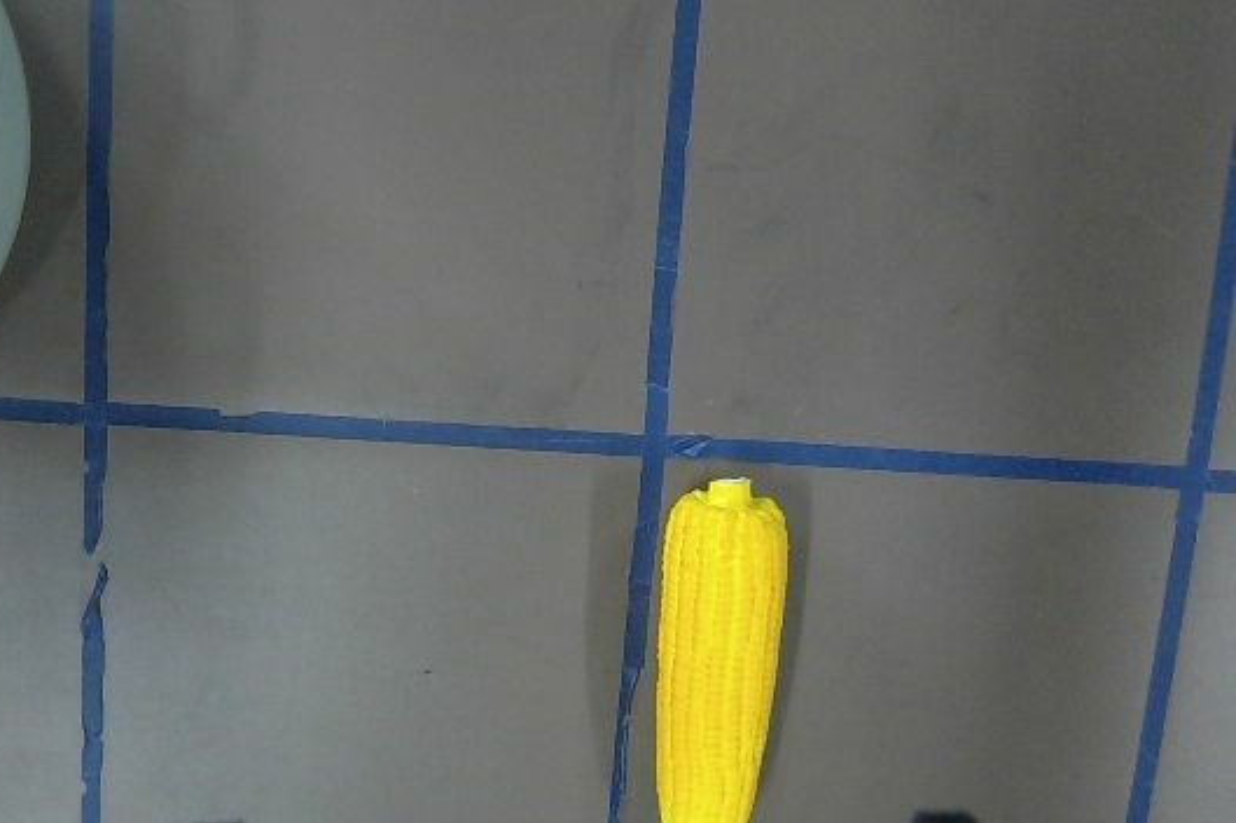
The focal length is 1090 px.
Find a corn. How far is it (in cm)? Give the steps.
Pixel: (725, 536)
Opposite edges: (657, 685), (771, 693)
Apparent span = √((771 - 657)² + (693 - 685)²) = 114 px
True span ≈ 4.6 cm
Depth = focal length · true span / apparent span = 1090 · 4.6 / 114 = 44.0 cm
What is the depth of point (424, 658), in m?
0.485
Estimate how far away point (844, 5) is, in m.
0.440
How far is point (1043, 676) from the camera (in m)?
0.482
